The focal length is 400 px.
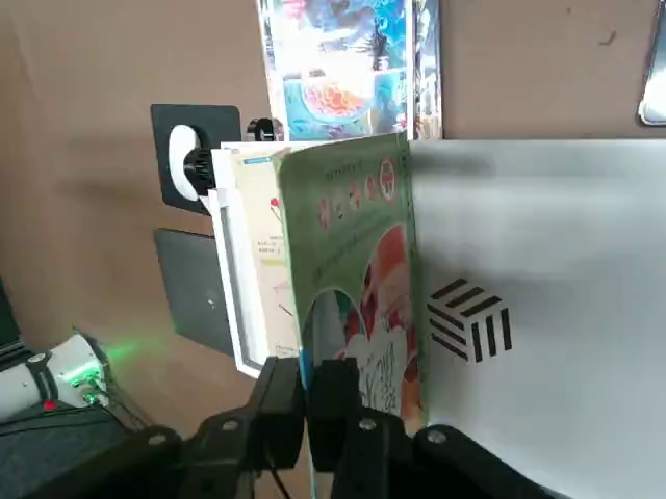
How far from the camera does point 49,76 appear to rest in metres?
0.801

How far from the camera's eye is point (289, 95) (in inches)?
16.45

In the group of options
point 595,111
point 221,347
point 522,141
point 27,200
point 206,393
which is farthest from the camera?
point 27,200

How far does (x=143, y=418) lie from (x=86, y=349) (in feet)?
0.787

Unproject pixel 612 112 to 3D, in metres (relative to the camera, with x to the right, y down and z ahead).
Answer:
(0.208, -0.106, 0.300)

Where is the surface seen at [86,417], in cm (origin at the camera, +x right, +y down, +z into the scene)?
(-74.6, 49.1, 119.4)

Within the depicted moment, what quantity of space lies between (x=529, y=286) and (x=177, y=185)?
533 millimetres

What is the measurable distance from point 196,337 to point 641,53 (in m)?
0.724

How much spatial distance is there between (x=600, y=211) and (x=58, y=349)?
1.243m

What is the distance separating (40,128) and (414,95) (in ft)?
3.012

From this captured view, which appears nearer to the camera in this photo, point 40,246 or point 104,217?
point 104,217

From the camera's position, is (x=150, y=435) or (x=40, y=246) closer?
(x=150, y=435)

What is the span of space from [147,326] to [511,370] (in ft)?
2.598

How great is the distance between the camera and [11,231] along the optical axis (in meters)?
1.234

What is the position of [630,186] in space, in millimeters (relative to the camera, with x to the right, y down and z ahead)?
(155, -36, 211)

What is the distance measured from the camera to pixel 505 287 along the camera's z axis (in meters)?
0.268

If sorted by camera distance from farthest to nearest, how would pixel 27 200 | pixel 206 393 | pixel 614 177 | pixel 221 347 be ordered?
pixel 27 200, pixel 206 393, pixel 221 347, pixel 614 177

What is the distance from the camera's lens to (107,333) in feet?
3.329

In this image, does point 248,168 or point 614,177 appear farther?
point 248,168

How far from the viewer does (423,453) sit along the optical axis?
0.091 m

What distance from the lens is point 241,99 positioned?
0.515m

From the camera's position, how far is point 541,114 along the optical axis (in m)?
0.327

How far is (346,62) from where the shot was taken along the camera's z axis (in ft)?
1.282
